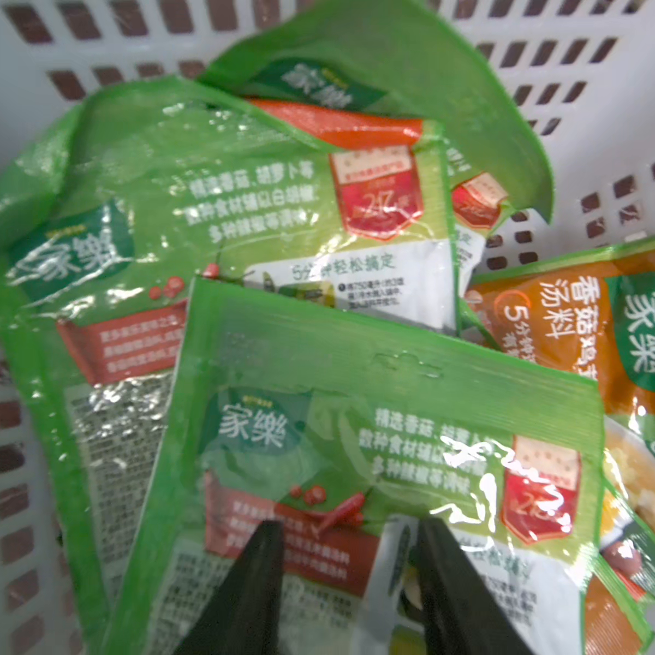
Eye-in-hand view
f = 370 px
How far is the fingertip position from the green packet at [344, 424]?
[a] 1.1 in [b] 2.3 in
a

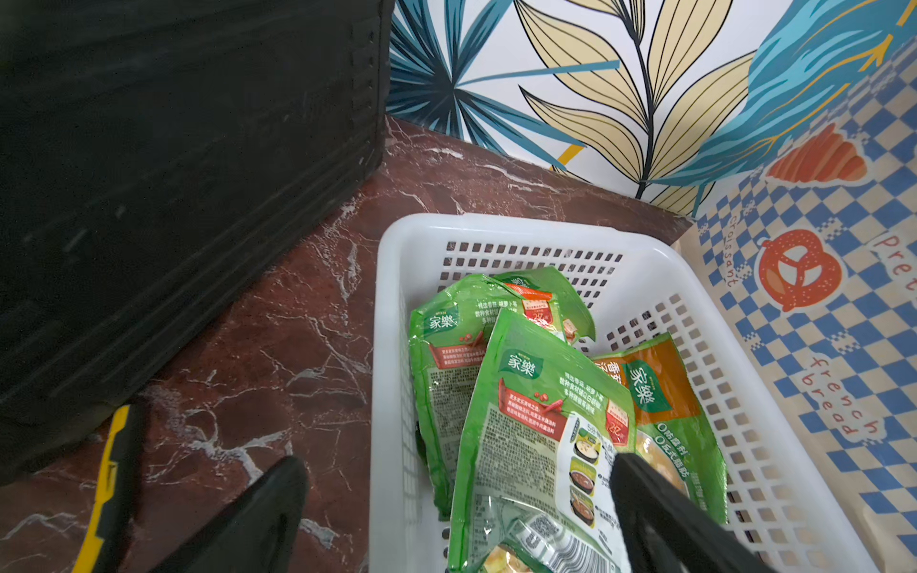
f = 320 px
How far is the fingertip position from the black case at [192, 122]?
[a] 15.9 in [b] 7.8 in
b

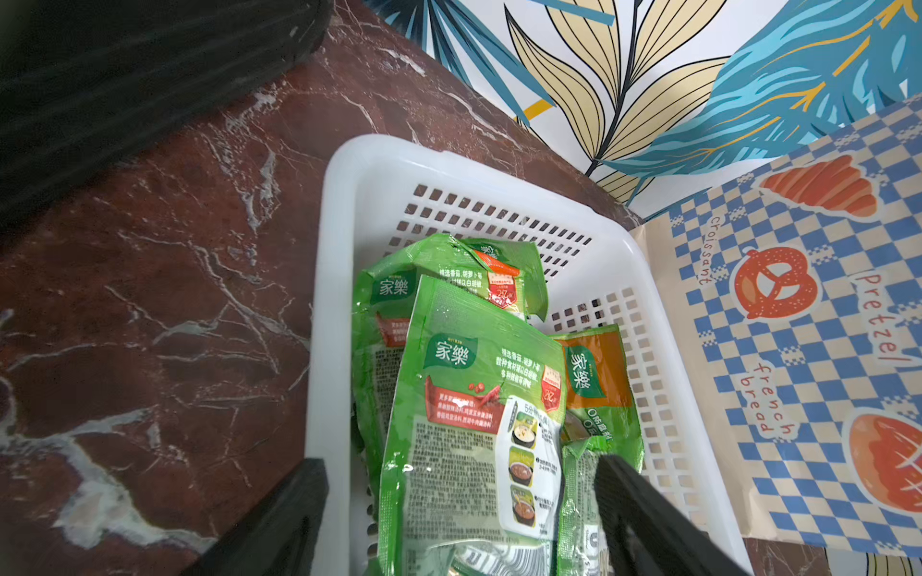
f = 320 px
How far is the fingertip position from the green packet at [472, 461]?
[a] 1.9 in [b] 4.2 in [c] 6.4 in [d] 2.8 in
d

